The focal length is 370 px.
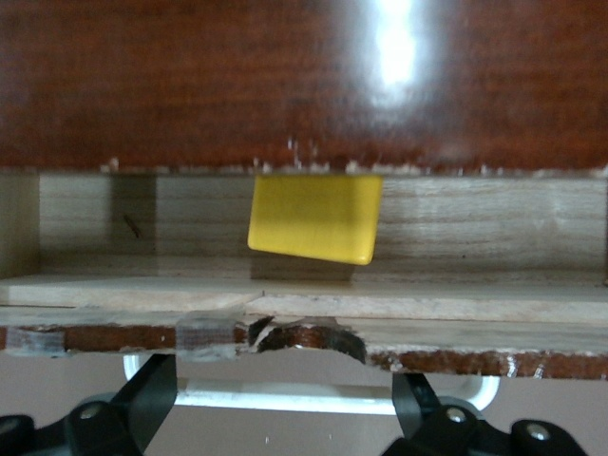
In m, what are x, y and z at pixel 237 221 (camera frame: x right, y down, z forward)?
(-0.035, -0.005, 0.189)

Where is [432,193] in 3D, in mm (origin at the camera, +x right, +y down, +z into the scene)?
(63, -19, 183)

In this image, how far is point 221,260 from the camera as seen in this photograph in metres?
0.19

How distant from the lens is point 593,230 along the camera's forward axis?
18.0cm

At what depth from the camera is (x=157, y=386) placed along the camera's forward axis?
13.2 centimetres

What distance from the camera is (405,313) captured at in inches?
4.78

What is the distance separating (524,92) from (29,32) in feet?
0.48

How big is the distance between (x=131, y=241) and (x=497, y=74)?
17.9cm

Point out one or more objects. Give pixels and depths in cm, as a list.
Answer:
- white bar handle (332,396): 20.2 cm
- yellow block (314,218): 15.1 cm

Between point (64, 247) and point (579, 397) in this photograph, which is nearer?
point (64, 247)

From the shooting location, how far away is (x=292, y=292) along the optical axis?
13.1 centimetres

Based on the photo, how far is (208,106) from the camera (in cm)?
10.7

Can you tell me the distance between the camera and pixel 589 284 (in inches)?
7.08

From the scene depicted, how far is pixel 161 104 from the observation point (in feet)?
0.35

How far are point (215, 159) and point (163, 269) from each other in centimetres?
10.7

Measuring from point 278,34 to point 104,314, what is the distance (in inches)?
3.97

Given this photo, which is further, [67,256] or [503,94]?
[67,256]
